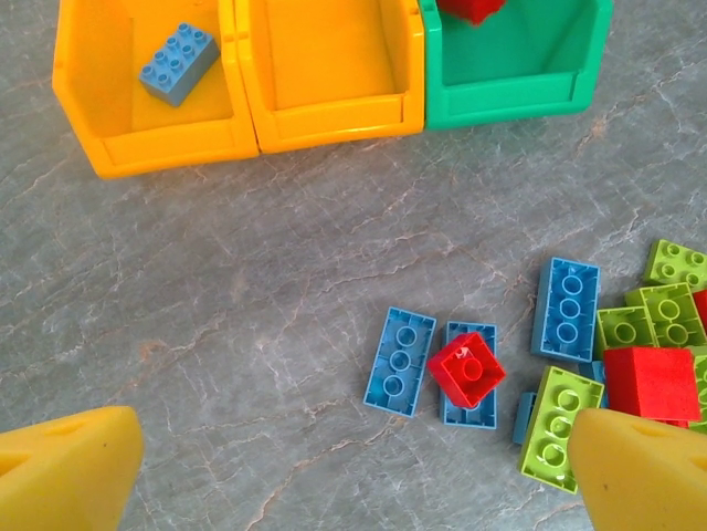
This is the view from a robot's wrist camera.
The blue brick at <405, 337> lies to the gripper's right.
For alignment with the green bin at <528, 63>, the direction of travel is right.
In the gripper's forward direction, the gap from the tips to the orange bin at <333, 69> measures 32.9 centimetres.
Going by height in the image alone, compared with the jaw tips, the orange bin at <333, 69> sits higher.
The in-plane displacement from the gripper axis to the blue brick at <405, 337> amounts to 3.4 centimetres right and 9.6 centimetres down.
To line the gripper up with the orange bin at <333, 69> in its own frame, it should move 1.9 centimetres left and 6.3 centimetres up.
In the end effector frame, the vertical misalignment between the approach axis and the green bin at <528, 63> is 6.8 centimetres up.
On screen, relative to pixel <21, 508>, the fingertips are higher.
